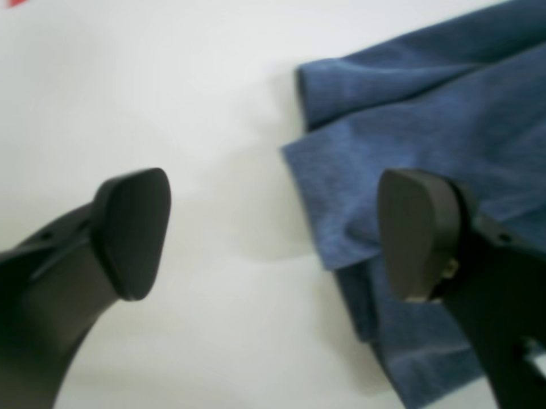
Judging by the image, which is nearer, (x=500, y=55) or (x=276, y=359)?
(x=500, y=55)

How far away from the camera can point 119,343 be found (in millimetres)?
236

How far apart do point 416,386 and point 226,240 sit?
0.144m

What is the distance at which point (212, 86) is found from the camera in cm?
18.6

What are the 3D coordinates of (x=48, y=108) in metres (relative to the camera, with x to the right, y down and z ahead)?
(-0.152, -0.065, 0.213)

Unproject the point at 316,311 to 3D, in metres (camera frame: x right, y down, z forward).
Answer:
(0.028, 0.068, 0.195)

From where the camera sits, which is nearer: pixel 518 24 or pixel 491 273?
pixel 491 273

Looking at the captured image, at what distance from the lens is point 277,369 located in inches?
8.22

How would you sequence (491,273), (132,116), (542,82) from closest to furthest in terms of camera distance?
(491,273) → (542,82) → (132,116)

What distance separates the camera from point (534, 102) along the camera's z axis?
0.143 meters

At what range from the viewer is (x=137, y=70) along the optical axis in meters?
0.195

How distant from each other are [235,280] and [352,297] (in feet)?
0.249

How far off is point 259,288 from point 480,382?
147 millimetres

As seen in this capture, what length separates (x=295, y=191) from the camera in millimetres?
185

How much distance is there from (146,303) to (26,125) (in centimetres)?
15.0

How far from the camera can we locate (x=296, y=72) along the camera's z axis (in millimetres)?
169

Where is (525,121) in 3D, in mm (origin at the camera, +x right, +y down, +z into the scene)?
(123, -41, 146)

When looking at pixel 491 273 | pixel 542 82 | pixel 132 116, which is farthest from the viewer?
pixel 132 116

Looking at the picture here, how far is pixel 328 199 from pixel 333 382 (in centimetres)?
12.8

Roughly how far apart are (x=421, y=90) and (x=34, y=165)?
0.256m

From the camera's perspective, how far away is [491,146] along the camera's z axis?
153 millimetres

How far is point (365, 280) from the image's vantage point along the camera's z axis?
7.06 inches
